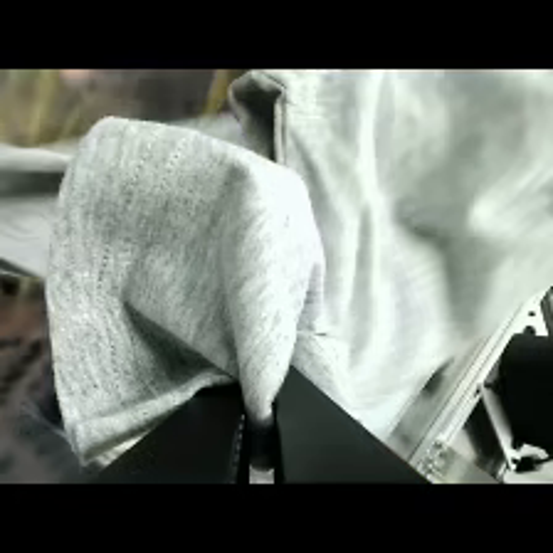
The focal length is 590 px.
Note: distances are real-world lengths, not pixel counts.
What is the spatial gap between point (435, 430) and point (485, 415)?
100 mm

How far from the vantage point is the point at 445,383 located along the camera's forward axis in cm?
66.6

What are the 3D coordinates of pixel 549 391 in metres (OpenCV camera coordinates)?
(0.325, 0.117, 0.661)

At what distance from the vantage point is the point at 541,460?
2.560 ft

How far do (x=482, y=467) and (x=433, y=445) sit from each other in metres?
0.134

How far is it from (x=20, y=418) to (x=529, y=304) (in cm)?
62.2

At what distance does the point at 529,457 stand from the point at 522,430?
2.86 inches

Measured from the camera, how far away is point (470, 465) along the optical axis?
0.598 m

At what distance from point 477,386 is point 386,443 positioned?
0.149m

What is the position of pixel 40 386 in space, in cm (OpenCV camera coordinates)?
(-13.3, 6.2, 36.4)

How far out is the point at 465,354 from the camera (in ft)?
2.268

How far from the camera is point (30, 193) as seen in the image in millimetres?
346

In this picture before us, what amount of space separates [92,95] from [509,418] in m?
0.609

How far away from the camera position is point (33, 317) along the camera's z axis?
355mm

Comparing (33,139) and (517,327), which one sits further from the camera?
(517,327)

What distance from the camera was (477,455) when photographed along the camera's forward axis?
0.710 m

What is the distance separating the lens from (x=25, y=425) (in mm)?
362

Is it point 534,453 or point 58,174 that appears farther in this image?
point 534,453

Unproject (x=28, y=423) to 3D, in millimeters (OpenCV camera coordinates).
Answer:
(-140, 84, 362)

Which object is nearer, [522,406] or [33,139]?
[33,139]

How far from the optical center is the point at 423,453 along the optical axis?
627mm
